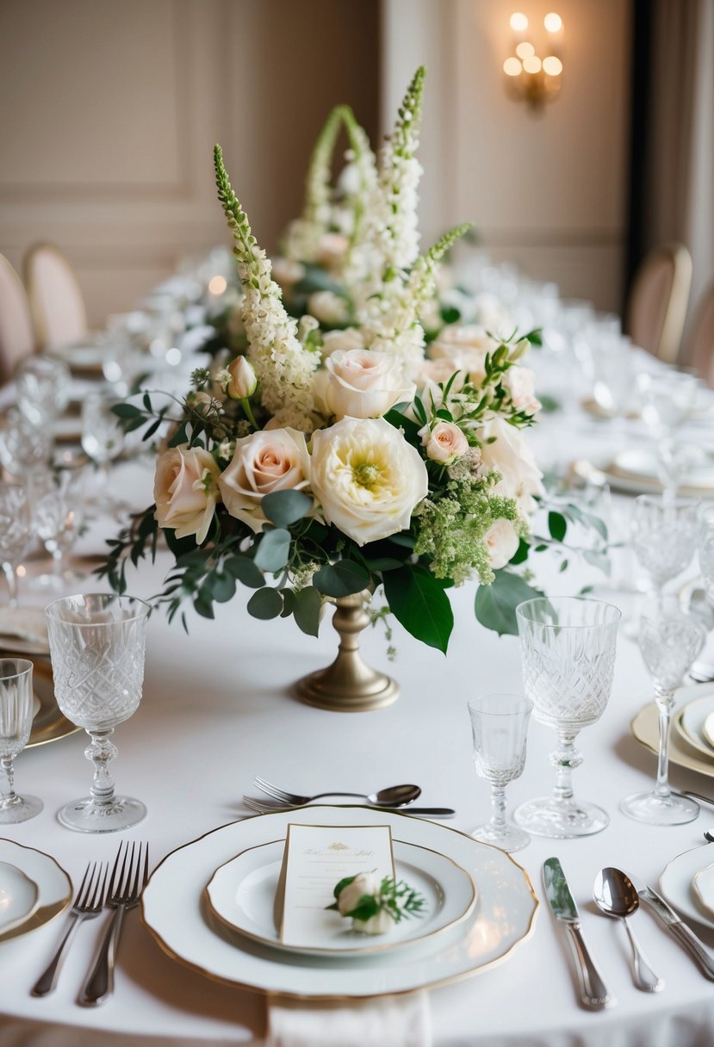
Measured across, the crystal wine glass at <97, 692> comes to 7 cm.
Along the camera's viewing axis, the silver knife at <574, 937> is 124 cm out.
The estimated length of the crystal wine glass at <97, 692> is 20 cm.
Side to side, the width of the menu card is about 7 cm.
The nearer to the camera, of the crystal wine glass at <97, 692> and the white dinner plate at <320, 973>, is the white dinner plate.
